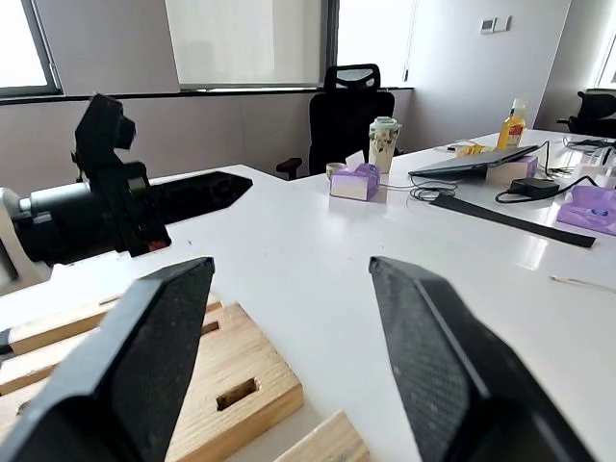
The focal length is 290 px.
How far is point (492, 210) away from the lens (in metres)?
0.63

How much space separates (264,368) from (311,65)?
2.01 m

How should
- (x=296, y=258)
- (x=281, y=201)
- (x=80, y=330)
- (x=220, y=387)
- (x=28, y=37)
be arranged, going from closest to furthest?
(x=220, y=387) < (x=80, y=330) < (x=296, y=258) < (x=281, y=201) < (x=28, y=37)

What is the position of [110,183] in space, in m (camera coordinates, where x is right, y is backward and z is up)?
(-0.123, -0.192, 0.043)

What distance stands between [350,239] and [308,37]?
1.74m

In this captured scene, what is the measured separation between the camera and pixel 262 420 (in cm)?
22.6

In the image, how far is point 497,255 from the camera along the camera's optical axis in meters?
0.47

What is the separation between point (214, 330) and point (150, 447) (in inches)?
9.81

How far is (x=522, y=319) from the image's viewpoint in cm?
34.6

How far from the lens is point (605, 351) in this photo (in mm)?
301

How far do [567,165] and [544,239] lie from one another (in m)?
0.62

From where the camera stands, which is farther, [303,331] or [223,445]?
[303,331]

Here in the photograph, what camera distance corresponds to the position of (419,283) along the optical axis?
7.3cm

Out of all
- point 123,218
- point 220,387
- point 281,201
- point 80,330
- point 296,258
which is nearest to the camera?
point 123,218

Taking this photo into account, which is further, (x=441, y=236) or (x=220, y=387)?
(x=441, y=236)

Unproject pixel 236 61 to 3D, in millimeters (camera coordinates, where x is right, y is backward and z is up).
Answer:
(-331, -1560, 996)

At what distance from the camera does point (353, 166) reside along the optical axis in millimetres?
713

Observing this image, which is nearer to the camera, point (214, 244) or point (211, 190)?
point (211, 190)

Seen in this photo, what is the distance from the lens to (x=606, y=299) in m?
0.37

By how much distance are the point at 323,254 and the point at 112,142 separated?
343 millimetres

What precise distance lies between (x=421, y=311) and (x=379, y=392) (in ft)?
0.76

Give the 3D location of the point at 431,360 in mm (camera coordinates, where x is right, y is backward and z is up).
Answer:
(29, -65, -25)

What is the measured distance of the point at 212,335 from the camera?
0.957 ft
